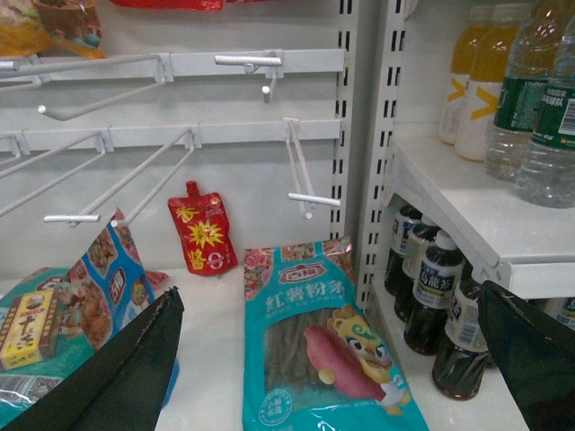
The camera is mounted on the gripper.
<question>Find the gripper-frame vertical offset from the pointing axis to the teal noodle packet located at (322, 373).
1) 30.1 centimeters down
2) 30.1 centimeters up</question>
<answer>1)</answer>
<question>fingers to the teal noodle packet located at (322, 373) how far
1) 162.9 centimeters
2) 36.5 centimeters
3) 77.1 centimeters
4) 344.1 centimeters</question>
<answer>2)</answer>
